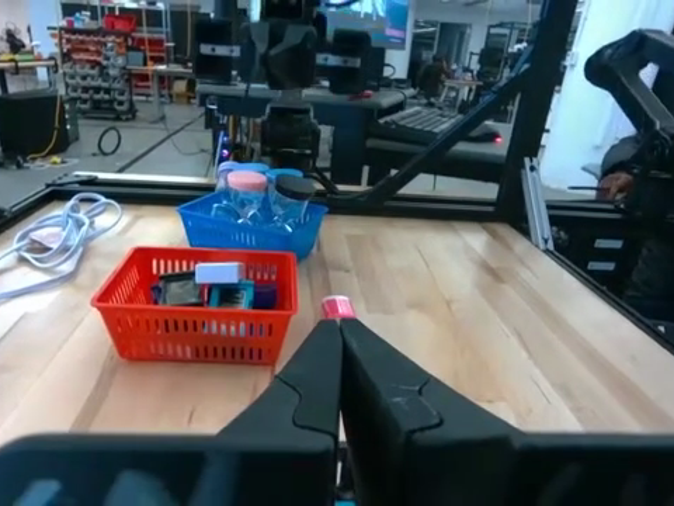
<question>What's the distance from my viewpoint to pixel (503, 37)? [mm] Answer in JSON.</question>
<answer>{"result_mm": 4188}</answer>
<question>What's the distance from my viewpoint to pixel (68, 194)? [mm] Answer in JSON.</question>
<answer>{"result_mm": 673}</answer>
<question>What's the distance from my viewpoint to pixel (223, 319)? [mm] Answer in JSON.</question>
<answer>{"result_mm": 330}</answer>
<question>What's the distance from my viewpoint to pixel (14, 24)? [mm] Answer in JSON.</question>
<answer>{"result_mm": 3970}</answer>
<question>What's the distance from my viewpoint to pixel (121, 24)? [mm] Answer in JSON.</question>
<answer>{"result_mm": 4389}</answer>
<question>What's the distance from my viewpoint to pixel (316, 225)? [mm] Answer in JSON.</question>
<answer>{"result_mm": 547}</answer>
